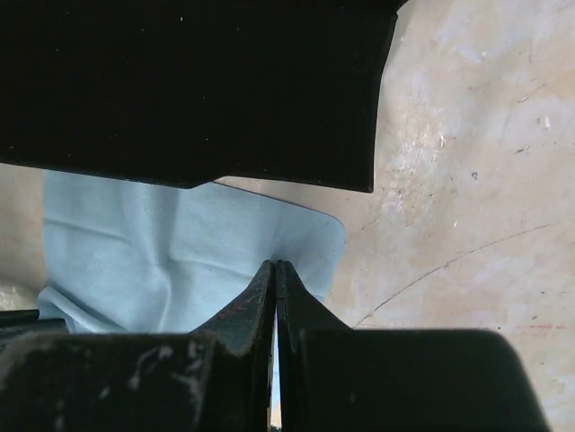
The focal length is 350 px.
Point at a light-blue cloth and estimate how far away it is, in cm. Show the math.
Pixel: (146, 258)
Edge pixels: (44, 250), (333, 272)
Apparent span = √((333 − 44)² + (272 − 250)²) = 290 px
Actual span ≈ 13.1 cm
Depth = focal length × actual span / apparent span = 350 × 13.1 / 290 = 15.8 cm
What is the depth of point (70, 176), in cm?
14.4
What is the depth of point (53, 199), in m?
0.149
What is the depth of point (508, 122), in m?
0.122
